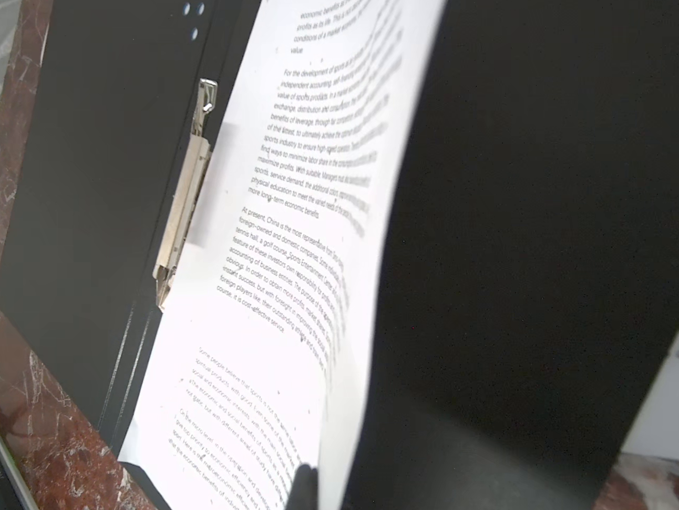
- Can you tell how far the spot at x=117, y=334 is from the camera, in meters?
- 0.239 metres
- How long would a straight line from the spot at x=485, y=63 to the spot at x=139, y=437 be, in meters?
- 0.269 metres
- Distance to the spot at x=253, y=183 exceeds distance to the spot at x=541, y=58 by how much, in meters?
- 0.055 metres
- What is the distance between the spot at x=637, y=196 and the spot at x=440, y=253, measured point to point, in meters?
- 0.062 metres
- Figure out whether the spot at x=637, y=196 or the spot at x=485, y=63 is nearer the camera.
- the spot at x=637, y=196
